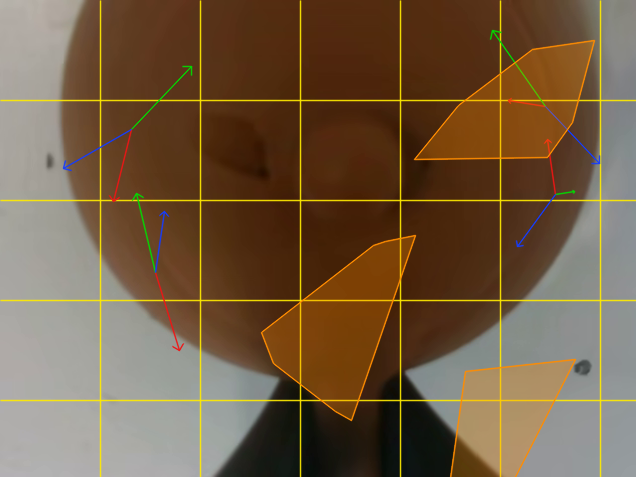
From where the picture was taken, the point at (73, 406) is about 6.5 in away.
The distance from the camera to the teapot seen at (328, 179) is 5.4 in.
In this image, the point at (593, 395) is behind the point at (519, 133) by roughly 1.3 in.
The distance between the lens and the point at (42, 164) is 5.8 in.
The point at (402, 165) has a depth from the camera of 5.4 in.
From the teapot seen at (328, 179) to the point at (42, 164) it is 2.8 in.
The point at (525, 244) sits 5.8 in from the camera.
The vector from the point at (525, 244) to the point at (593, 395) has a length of 2.3 in.
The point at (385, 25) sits 5.1 in from the camera.
